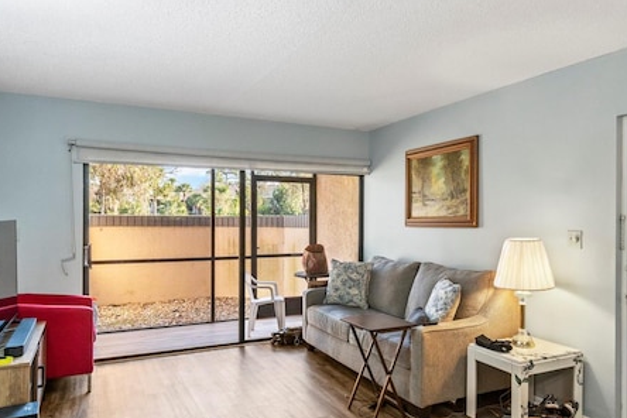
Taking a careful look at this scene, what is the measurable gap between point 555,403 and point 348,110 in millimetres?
3153

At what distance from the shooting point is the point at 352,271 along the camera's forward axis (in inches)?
193

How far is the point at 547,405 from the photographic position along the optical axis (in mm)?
3021

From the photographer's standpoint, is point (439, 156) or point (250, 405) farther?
point (439, 156)

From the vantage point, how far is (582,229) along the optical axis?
3.10m

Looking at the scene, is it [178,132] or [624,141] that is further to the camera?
[178,132]

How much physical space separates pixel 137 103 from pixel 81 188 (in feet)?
3.12

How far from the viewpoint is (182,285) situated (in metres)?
5.94

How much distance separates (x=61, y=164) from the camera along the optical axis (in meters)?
4.69

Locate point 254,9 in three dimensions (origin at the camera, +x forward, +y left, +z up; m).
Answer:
(2.54, 0.29, 1.02)

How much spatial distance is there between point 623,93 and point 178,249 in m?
4.80

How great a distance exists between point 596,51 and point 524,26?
0.71 m

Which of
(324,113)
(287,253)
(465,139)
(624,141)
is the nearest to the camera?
(624,141)

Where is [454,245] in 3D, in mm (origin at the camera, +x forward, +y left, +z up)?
(4365, -1314, -336)

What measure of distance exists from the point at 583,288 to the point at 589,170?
0.80m

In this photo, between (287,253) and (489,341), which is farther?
(287,253)

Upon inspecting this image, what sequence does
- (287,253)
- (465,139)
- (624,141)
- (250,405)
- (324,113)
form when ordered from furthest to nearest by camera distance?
(287,253) → (324,113) → (465,139) → (250,405) → (624,141)

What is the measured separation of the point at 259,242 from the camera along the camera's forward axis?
5.76 m

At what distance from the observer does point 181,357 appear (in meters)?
4.87

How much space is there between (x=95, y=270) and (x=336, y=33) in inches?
162

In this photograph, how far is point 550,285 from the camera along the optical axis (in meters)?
3.11

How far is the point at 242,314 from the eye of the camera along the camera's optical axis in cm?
538

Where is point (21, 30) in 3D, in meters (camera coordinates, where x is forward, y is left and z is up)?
(3.00, 1.66, 1.03)
